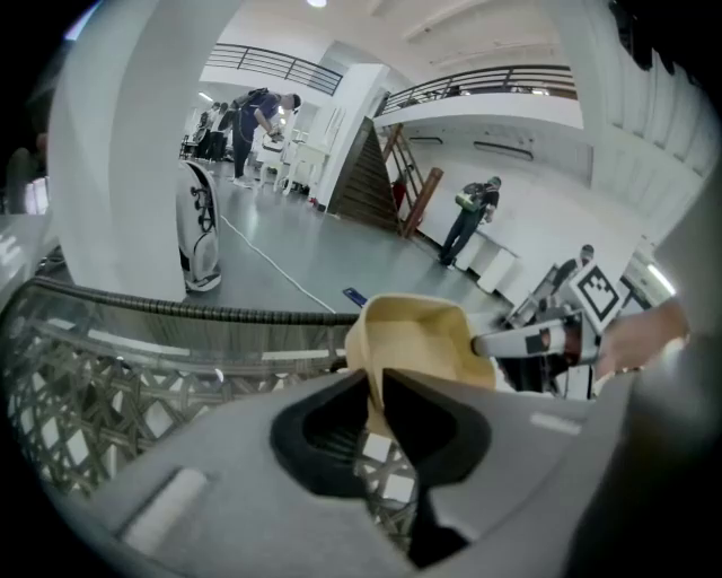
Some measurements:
<question>Quick one: depth of the surface at x=304, y=172? Report lengths in feet. Number only.</question>
<answer>8.8</answer>
<question>If I'm looking through this camera, how far away is the surface at x=314, y=186? Report lengths in feet. Number only.</question>
<answer>6.6</answer>
<question>What distance separates the surface at x=333, y=152 from the surface at x=320, y=254? Report lengths in feet. Number only.</question>
<answer>5.7</answer>
<question>From the camera, how far is the surface at x=426, y=134? Report lengths in feet. Number only.</question>
<answer>10.9</answer>
<question>Along the viewing direction, how far away is the surface at x=320, y=254? Report lengths in feet. Number only.</question>
<answer>3.5</answer>
<question>how far away is the surface at x=430, y=207 from the camera in this shot
Report lengths in feet. Number only.</question>
<answer>12.9</answer>
<question>How far away from the viewer does the surface at x=342, y=295 sit? Report lengths in feet. Number only.</question>
<answer>2.7</answer>
